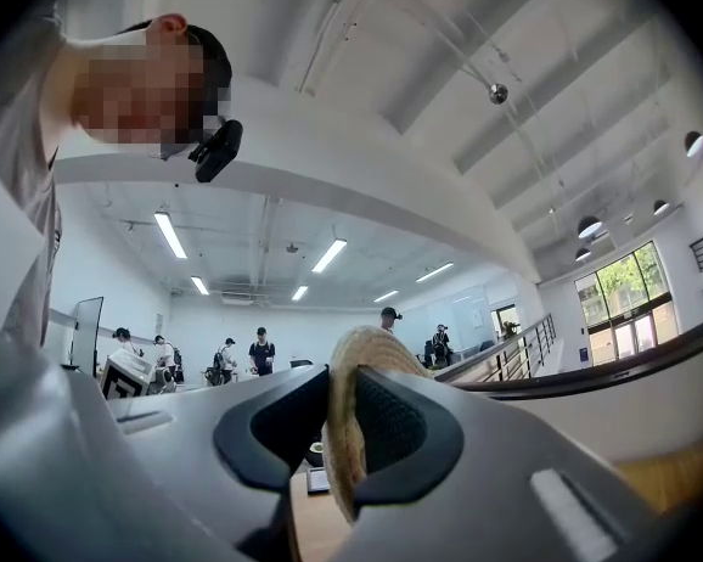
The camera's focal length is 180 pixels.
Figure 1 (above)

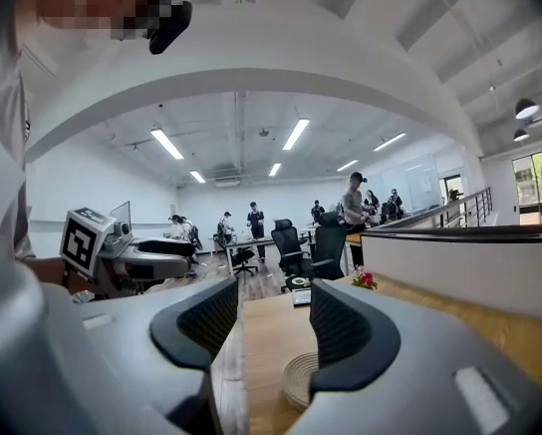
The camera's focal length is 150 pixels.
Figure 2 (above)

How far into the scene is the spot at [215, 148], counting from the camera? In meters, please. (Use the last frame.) Approx. 3.98 metres.
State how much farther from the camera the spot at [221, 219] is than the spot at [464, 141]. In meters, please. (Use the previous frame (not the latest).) Approx. 0.49 metres.
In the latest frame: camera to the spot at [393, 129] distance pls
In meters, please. Approx. 3.70 metres.
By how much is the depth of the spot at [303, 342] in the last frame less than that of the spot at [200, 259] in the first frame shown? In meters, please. 3.25 metres.
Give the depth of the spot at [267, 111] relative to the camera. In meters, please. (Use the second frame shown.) Approx. 2.90 metres.
